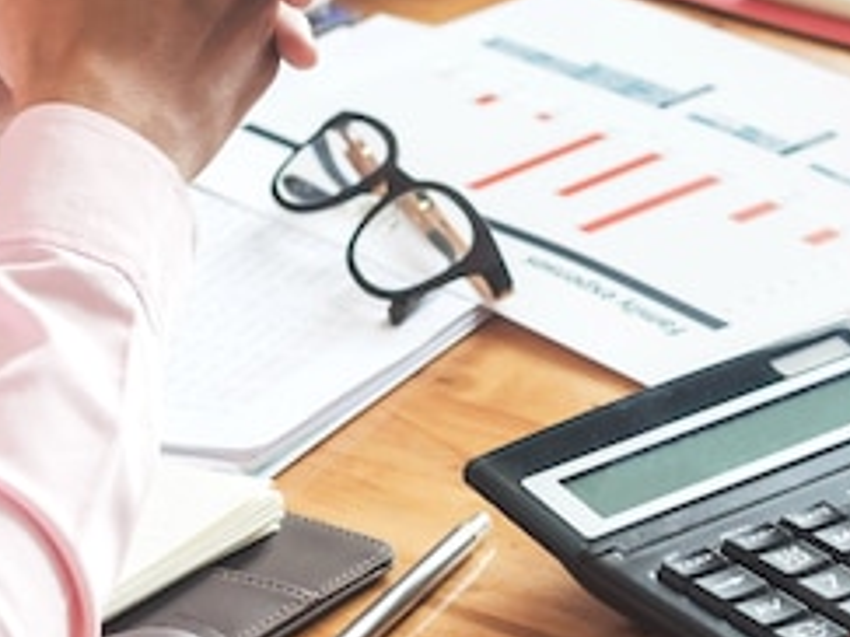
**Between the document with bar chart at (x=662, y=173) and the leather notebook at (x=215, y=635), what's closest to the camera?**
the leather notebook

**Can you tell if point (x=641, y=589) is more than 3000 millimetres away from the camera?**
no

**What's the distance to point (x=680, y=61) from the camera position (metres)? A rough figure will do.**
approximately 1.35 metres

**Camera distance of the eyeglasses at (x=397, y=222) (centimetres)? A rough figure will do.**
approximately 123 centimetres

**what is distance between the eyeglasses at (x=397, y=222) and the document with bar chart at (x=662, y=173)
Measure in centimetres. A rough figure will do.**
approximately 9 centimetres

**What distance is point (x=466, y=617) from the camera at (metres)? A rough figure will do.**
approximately 1.06 metres

